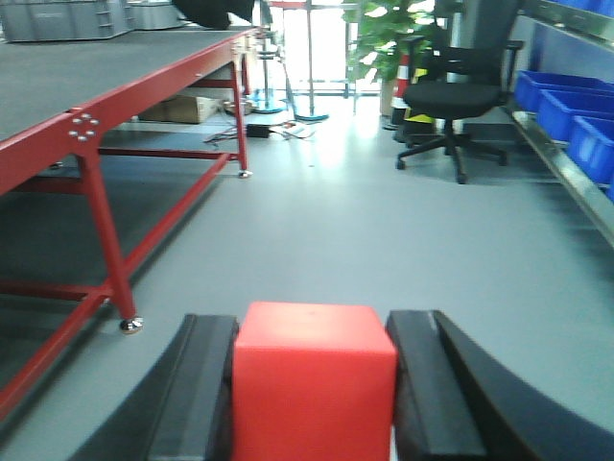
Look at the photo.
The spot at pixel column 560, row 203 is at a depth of 2.413m.
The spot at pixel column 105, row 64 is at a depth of 1.894m.
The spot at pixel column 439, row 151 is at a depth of 3.109m.
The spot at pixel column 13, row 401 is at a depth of 1.268m.
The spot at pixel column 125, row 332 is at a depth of 1.663m.
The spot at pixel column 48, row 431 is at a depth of 1.320m.
